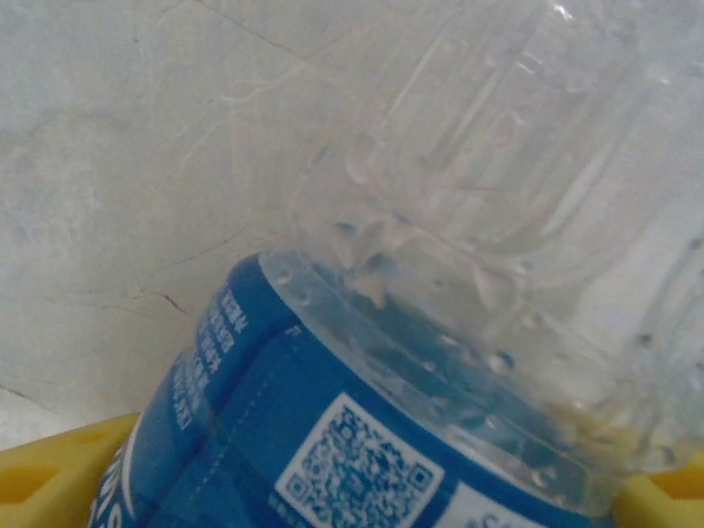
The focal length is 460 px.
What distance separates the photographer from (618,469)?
0.223ft

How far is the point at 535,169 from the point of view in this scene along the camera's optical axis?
10.1cm

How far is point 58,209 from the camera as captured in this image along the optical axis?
94 millimetres

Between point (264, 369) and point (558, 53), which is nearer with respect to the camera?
point (264, 369)

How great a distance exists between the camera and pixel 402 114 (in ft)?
0.318

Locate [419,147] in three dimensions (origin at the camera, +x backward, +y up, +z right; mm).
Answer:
(-98, 25, 14)

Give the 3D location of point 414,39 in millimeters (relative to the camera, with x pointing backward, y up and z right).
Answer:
(-95, 46, 13)

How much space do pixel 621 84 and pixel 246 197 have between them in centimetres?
8.3

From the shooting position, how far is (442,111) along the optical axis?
0.097 m

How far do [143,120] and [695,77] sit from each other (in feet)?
0.385

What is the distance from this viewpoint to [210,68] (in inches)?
3.63

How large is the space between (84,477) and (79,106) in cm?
7.0

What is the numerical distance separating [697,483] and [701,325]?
0.054 m

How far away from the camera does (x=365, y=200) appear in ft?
0.323

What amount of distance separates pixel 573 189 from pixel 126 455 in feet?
0.328

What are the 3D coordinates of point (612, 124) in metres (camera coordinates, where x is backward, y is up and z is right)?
(-0.101, 0.030, 0.056)

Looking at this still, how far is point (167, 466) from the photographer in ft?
0.192

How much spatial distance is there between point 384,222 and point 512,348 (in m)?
0.040

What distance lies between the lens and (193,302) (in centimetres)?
10.0
